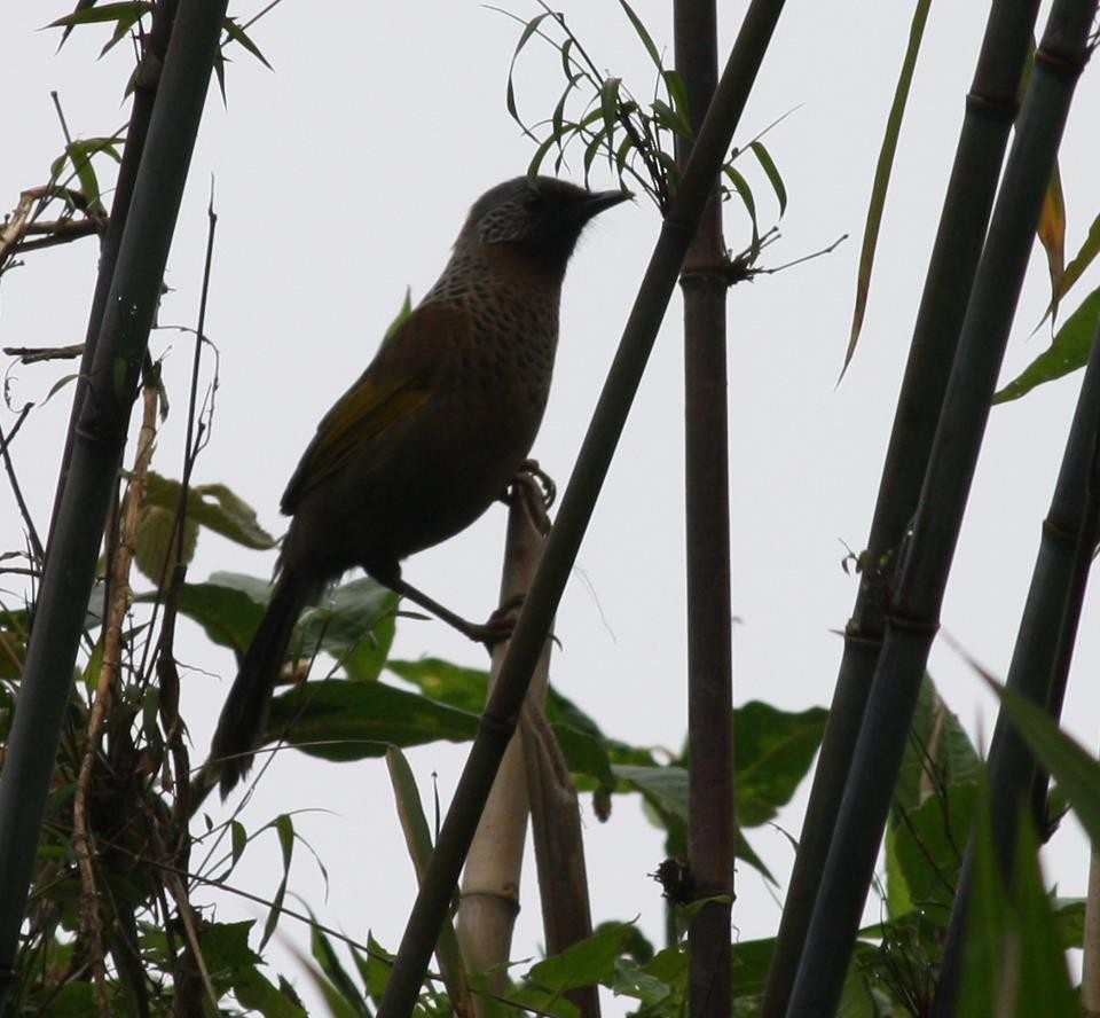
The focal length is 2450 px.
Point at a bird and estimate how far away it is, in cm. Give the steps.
Position in the image: (421, 432)
Edges: (205, 785), (572, 185)
Apparent size = √((572 - 205)² + (785 - 185)²) = 703 px
Physical size ≈ 23.0 cm
Distance from the camera = focal length × physical size / apparent size = 2450 × 23.0 / 703 = 80.2 cm
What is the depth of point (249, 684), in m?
0.670
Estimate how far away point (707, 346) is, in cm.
51.3
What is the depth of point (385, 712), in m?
0.586
